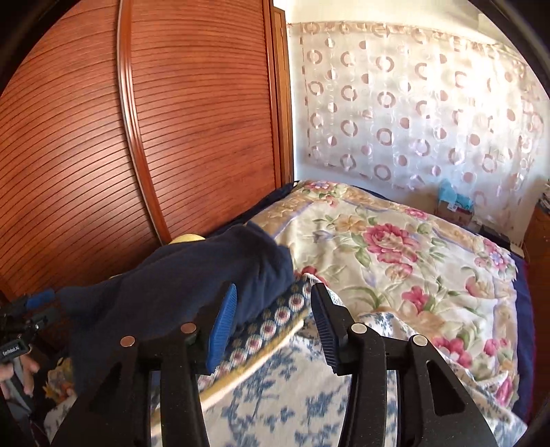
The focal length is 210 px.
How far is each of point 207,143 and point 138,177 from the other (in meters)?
0.32

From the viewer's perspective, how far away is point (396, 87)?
108.0 centimetres

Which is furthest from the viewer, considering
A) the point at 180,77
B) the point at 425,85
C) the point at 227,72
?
the point at 425,85

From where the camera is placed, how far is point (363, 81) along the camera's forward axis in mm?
1205

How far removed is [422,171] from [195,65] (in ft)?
5.29

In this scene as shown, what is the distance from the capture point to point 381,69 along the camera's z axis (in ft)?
3.50

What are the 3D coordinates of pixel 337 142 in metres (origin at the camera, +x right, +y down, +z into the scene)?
(0.546, -0.774, 1.616)

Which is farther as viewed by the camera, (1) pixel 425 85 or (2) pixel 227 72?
(1) pixel 425 85

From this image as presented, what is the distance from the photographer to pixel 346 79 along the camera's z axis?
1270 mm

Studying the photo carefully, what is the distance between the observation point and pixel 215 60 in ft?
2.04

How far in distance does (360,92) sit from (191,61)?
1.29m

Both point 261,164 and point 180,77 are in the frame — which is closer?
point 180,77

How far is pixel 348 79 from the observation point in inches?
49.74

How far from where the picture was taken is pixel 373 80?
114.9 cm

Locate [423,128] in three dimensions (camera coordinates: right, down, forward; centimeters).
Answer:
(109.7, -77.1, 111.7)

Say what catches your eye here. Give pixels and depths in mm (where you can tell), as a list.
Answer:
- wardrobe (102,154): 466 mm
- quilt (395,248)
- patterned mat (275,319)
- bed (282,405)
- curtain (412,102): 1068 mm
- folded garment (193,285)

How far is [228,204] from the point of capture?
3.249 ft

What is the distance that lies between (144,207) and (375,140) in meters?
1.60
